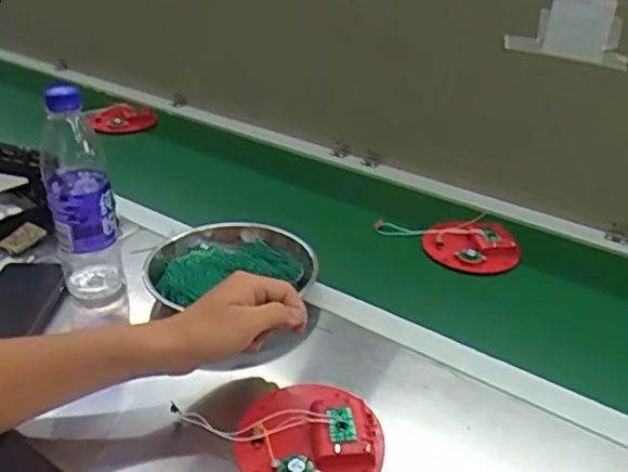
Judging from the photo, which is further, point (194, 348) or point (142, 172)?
point (142, 172)

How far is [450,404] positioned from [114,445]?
0.988ft

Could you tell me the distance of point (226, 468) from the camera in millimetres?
496

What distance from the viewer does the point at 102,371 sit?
50.5cm

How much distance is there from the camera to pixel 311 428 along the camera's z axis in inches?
20.05

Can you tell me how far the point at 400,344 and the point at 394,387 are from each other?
0.209 ft

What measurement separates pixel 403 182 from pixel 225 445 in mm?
600

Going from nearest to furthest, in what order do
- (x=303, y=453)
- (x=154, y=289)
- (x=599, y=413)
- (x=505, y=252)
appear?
(x=303, y=453)
(x=599, y=413)
(x=154, y=289)
(x=505, y=252)

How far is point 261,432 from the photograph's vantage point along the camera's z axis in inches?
20.00

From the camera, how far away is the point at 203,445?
513mm

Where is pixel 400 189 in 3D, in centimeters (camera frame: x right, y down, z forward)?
(14.0, -7.5, 100.2)

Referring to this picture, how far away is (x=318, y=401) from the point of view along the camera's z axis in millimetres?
534

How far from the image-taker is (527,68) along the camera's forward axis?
0.921 metres

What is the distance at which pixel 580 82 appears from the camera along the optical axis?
0.910m

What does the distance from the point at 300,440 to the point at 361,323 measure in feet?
0.642

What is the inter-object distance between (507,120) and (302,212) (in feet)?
1.326

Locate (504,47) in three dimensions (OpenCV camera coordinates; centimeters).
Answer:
(28.0, -27.9, 91.0)

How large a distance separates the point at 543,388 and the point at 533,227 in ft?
1.110

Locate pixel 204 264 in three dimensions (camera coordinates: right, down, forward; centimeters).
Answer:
(-13.0, 3.4, 72.9)

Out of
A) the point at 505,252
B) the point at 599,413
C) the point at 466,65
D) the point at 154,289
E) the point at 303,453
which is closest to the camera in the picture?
the point at 303,453

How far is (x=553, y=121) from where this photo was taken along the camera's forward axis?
3.440 feet

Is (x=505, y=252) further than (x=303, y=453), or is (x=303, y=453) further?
(x=505, y=252)

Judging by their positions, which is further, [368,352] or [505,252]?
[505,252]
